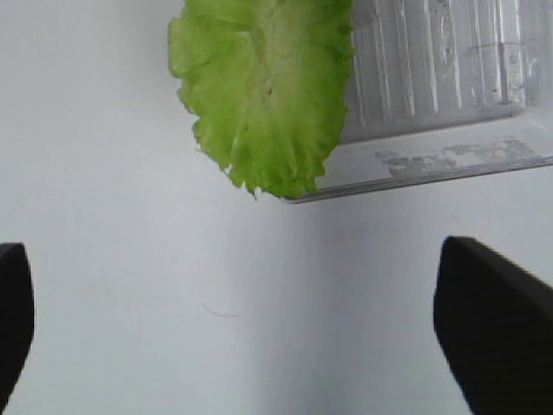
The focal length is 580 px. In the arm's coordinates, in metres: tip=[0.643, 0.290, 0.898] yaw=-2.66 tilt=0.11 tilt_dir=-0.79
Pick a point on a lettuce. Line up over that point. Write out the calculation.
Lettuce: pixel (261, 53)
Where the gripper would land: (237, 152)
Gap right in the picture ≈ 0.009 m
Gap up in the picture ≈ 0.032 m
Picture right, in the arm's axes = (cos(yaw), sin(yaw)) = (cos(-2.66), sin(-2.66)) = (-0.886, -0.463)
Picture up, in the arm's axes = (-sin(yaw), cos(yaw)) = (0.463, -0.886)
Move = gap right × picture right + gap up × picture up = 0.009 × (-0.886, -0.463) + 0.032 × (0.463, -0.886) = (0.007, -0.033) m
Target = tip + move = (0.643, 0.290) + (0.007, -0.033) = (0.650, 0.257) m
Length of the move = √(0.007² + (-0.033)²) = 0.034 m
Lined up to begin with (within 0.02 m)? 0.034 ≥ 0.02, so no
